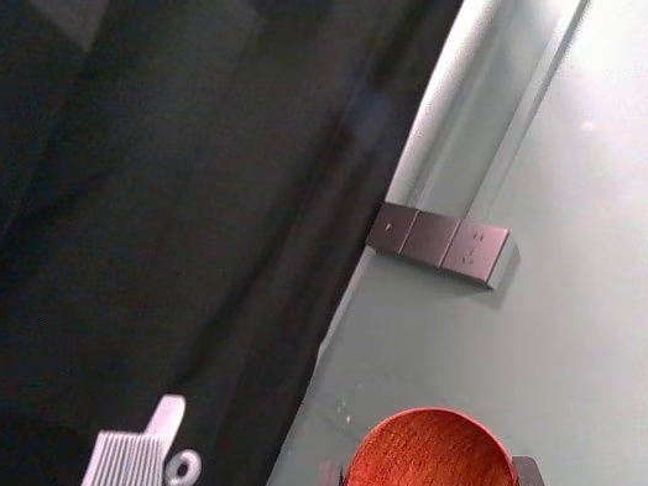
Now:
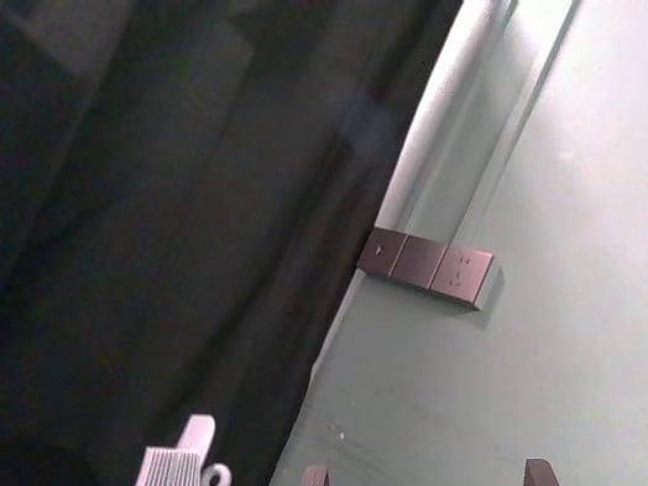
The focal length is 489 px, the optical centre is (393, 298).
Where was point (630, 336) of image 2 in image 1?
out of view
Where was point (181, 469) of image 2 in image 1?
[139, 457]
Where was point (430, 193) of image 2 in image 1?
[444, 167]
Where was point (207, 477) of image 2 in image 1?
[174, 466]
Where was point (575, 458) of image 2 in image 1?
[592, 447]
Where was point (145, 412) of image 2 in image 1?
[146, 391]
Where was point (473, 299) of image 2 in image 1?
[486, 278]
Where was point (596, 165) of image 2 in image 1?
[622, 134]
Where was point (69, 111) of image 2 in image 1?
[60, 74]
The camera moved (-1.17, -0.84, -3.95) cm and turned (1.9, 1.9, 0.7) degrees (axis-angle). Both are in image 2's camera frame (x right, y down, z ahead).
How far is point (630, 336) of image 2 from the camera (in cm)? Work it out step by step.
Match in image 1: out of view, so can't triangulate
Depth: about 66.6 cm
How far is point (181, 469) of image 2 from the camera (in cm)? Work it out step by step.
Match in image 1: (139, 457)
Lens distortion: small
Corrected for the turn = (139, 457) rotated by (-1.9, -1.9, -0.7) degrees = (117, 482)
Shift in x = 117 - 181 = -64 px
Pixels from centre = 117 - 393 = -276 px
Depth = (focal length * move right - pixels from centre * move ahead) / shift = (489 * (-1.17) - (-276) * (-3.95)) / (-64) = (-572.13 - 1090.2) / (-64) = -1662.33 / (-64) = 26.0 cm
